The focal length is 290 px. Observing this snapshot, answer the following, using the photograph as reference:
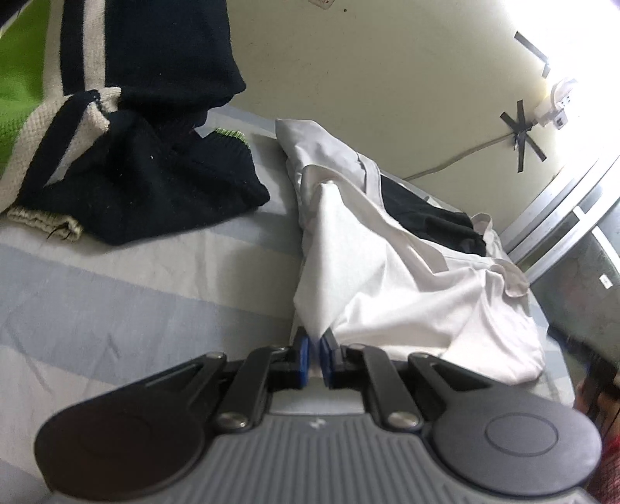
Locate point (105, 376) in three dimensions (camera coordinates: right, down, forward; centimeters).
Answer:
(-8.5, 4.6, 9.1)

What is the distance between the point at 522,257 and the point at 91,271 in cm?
105.0

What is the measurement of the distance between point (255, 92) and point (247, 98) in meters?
0.017

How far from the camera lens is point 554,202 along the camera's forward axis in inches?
26.70

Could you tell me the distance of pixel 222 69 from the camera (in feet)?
0.765

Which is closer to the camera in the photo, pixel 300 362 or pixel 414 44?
pixel 300 362

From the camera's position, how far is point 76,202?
0.380ft

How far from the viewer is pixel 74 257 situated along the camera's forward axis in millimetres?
111

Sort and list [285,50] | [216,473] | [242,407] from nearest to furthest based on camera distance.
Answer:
[216,473]
[242,407]
[285,50]

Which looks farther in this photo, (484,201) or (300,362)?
(484,201)

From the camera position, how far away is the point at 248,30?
13.46 inches

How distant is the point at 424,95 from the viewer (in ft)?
1.532

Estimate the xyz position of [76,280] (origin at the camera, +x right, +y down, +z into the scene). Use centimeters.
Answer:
(-11.4, 0.8, 10.5)

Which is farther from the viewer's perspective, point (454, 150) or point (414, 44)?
point (454, 150)

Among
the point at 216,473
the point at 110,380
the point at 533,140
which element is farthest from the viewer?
the point at 533,140

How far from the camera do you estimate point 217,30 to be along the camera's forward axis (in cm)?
20.2

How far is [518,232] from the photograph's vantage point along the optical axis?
31.12 inches

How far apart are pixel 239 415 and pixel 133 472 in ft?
0.097

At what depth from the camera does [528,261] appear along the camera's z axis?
77.0 cm

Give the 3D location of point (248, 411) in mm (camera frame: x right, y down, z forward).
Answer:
(-15, 35, 62)

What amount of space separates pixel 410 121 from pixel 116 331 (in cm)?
58.8

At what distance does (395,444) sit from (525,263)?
100.3 cm

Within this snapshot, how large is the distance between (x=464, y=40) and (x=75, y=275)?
63.5 centimetres
